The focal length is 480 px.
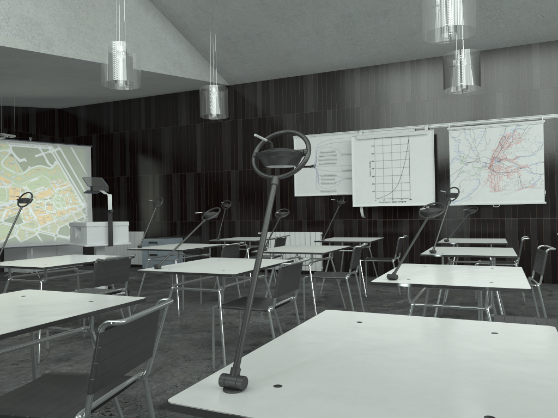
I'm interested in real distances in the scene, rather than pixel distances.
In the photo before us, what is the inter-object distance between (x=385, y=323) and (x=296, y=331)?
0.95ft

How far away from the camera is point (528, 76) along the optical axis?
6.59m

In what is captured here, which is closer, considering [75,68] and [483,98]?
[75,68]

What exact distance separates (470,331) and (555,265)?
5.96 m

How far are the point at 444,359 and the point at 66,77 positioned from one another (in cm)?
655

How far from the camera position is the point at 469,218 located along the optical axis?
22.4ft

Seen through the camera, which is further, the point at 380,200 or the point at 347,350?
the point at 380,200

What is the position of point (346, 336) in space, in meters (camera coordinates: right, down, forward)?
(0.19, 0.35, 1.33)

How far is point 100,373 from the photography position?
1.41 meters

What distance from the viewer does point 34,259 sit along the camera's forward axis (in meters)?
3.84

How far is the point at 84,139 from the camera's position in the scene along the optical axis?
32.1ft

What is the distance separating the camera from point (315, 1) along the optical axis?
6.26 m

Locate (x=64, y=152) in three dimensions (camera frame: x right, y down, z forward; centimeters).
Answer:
(-378, -100, 853)

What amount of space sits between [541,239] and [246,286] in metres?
4.04

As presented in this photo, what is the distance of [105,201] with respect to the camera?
952 cm

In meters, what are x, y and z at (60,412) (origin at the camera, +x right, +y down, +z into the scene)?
(-0.66, 0.61, 1.45)

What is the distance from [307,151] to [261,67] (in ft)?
23.2

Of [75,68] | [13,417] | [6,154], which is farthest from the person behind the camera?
[6,154]

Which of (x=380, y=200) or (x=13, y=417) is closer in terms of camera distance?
(x=13, y=417)

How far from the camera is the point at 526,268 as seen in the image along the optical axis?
258 inches

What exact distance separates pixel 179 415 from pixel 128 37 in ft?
16.7

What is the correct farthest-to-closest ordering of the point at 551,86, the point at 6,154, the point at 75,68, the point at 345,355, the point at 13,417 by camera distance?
the point at 6,154 → the point at 551,86 → the point at 75,68 → the point at 13,417 → the point at 345,355

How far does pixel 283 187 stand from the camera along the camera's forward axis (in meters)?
8.00
